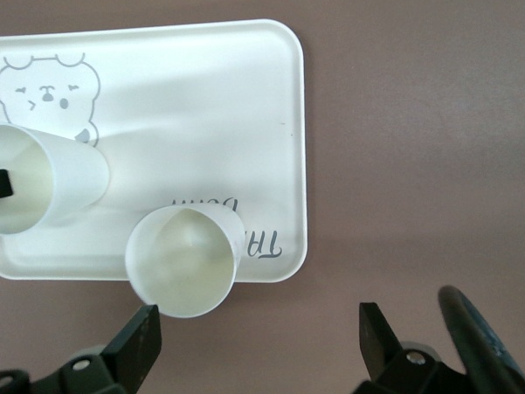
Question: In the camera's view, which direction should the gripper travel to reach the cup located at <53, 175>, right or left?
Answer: left

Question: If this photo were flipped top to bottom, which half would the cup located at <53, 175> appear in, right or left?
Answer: left

